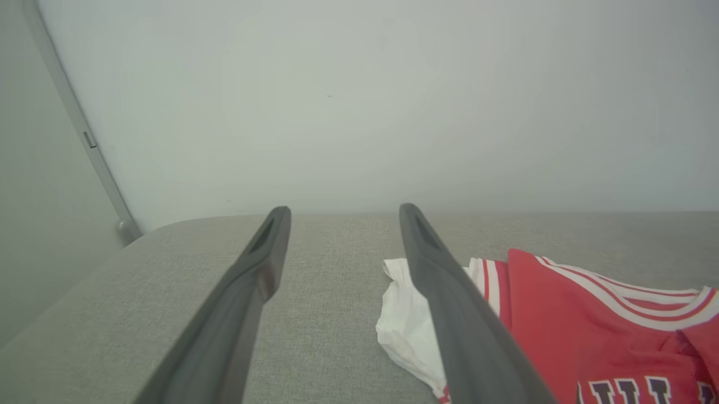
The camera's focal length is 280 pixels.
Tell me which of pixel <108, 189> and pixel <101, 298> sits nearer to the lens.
pixel <101, 298>

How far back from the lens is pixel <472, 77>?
roughly 0.488 metres

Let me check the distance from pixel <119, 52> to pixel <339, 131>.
roughly 0.457 metres

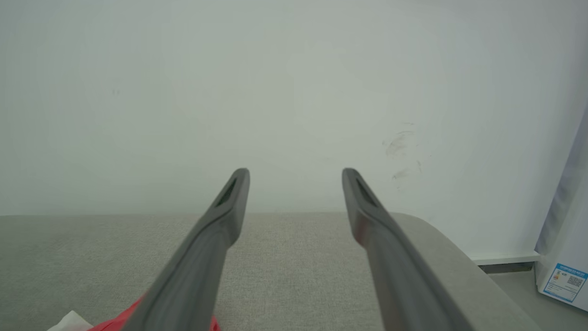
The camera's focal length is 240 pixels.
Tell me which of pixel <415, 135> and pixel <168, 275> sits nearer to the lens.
pixel <168, 275>

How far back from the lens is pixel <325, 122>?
roughly 0.606 metres

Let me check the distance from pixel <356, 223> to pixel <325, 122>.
roughly 0.540 metres

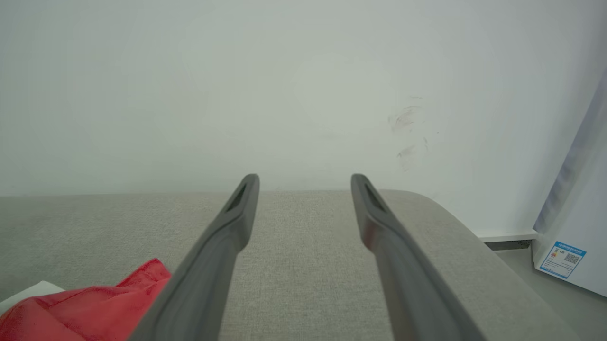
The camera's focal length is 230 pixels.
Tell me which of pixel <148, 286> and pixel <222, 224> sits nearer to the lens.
pixel <222, 224>

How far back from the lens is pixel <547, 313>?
roughly 0.235 metres

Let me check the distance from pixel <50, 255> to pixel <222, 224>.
roughly 0.364 metres

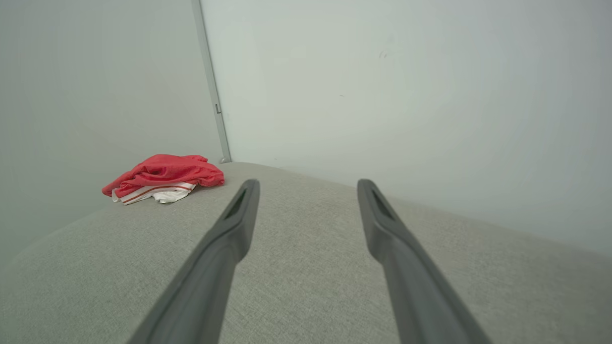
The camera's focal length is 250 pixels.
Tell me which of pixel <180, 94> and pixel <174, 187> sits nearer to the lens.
pixel <174, 187>

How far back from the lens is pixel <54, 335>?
roughly 0.241 metres

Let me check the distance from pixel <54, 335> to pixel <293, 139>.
roughly 0.661 metres

